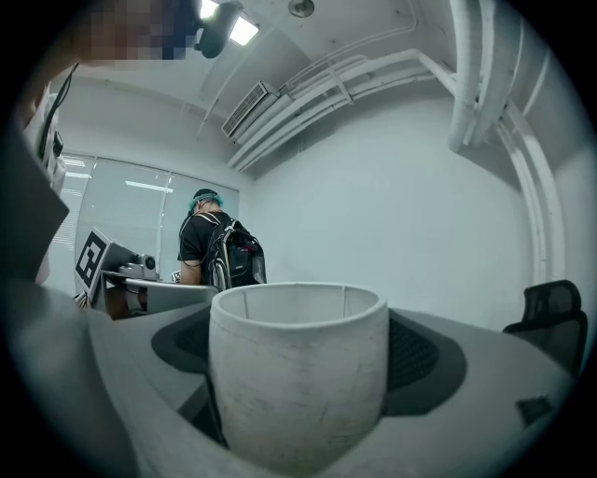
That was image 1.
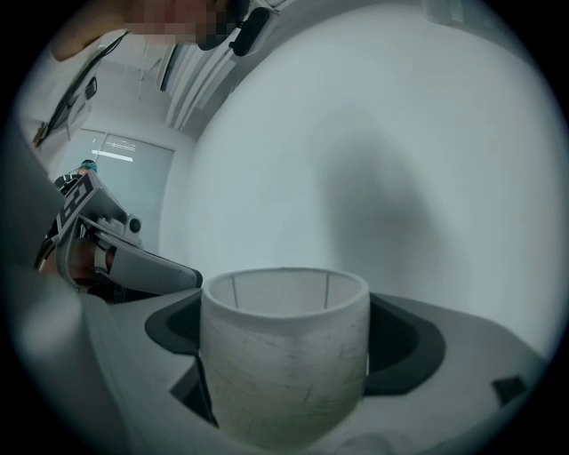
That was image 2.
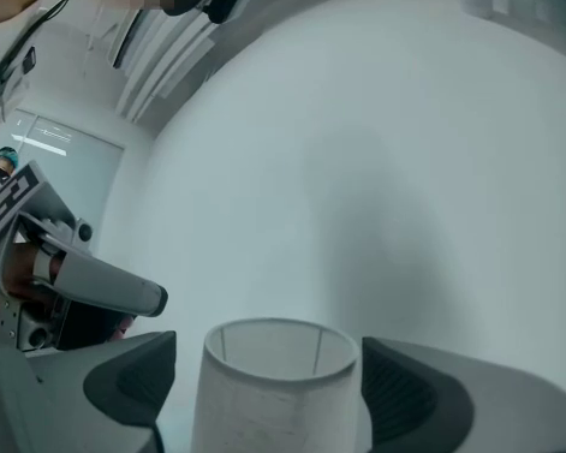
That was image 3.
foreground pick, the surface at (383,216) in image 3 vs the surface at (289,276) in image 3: The surface at (383,216) in image 3.
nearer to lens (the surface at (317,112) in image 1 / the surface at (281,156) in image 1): The surface at (317,112) in image 1.
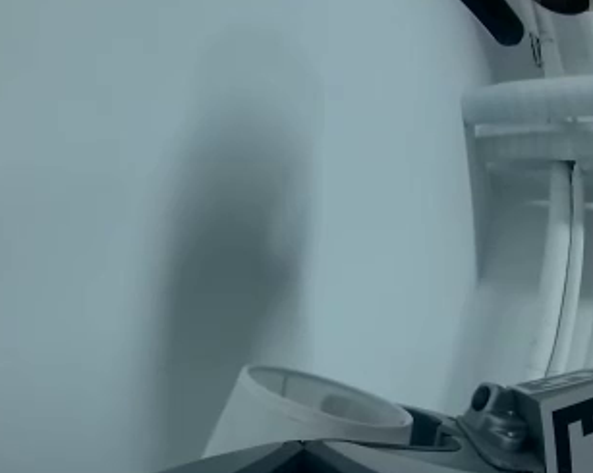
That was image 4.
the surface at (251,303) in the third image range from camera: 0.43 m.
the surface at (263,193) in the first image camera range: 2.27 m.
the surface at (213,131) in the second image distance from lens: 1.12 m.
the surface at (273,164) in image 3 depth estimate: 0.52 m.
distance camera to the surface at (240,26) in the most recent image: 0.35 m.
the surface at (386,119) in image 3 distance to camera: 0.36 m.
